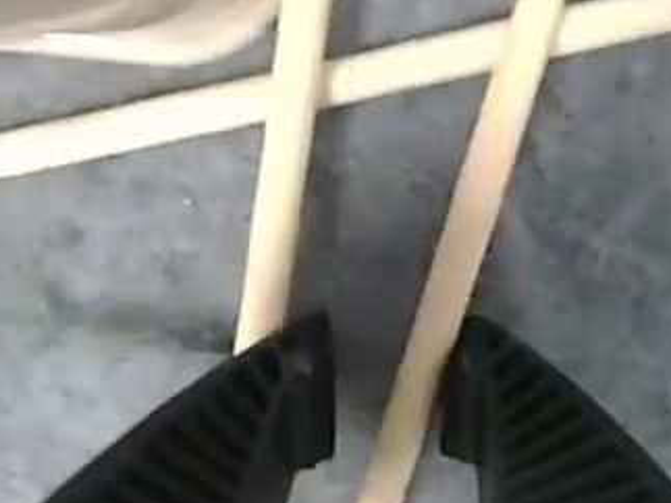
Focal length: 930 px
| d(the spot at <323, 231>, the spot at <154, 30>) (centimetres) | 3.3 |
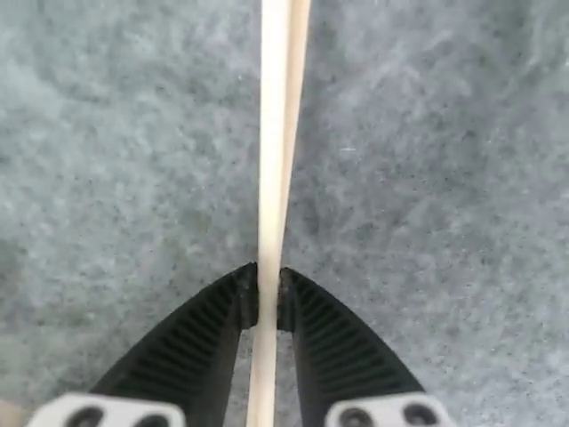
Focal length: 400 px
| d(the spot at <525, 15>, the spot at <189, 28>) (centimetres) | 9.9 |
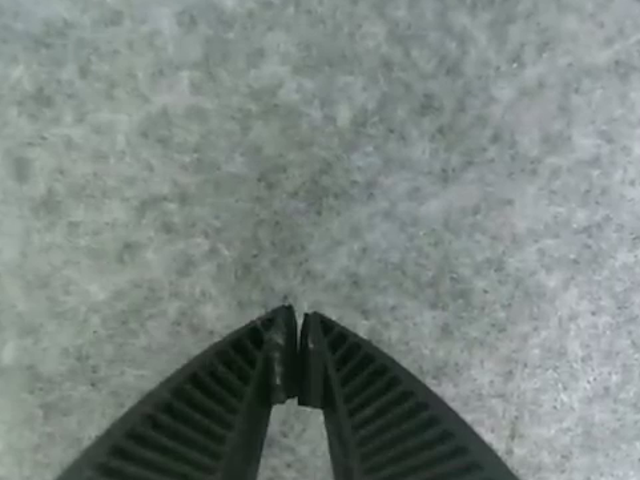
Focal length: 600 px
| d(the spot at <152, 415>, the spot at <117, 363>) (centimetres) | 4.3 |
